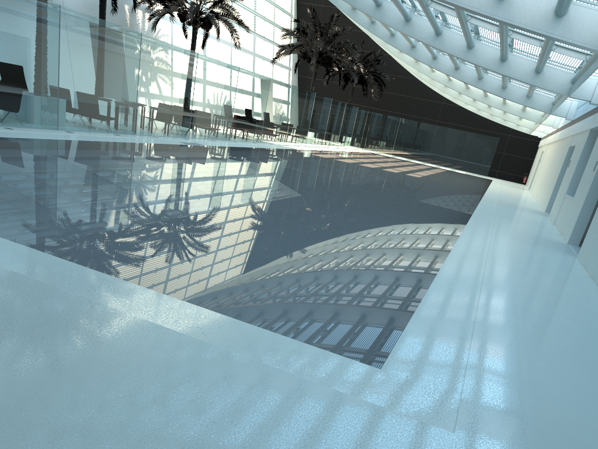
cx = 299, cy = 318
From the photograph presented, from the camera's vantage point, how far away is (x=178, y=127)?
16.6 m

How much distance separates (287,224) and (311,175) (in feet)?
24.4

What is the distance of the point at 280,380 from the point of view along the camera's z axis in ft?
10.1

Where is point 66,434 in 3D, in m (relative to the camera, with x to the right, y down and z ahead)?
(-1.02, 0.51, 2.24)

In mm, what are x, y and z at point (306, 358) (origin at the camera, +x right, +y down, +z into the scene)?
(50, 268, 3477)

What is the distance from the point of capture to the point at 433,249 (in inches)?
313

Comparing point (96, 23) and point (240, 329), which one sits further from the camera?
point (96, 23)

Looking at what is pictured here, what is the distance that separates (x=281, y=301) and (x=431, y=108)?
37481mm

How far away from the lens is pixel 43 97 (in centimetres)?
1158

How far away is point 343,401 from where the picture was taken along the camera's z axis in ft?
9.76

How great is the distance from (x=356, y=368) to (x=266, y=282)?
5.55ft

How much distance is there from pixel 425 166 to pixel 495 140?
19.4 ft

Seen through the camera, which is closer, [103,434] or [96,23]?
[103,434]

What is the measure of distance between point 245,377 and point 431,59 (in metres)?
20.4

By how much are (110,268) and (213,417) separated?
2351mm

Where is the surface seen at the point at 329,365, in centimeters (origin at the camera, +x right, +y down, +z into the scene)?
(21, 31, 345)

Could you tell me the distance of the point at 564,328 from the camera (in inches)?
207

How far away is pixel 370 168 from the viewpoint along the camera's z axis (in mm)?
21636

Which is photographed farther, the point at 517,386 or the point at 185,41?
the point at 185,41

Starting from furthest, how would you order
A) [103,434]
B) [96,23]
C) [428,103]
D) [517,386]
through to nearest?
[428,103] → [96,23] → [517,386] → [103,434]

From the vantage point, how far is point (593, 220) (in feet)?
31.0

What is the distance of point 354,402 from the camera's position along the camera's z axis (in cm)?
299

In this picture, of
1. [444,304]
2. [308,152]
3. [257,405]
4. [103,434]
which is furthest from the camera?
[308,152]
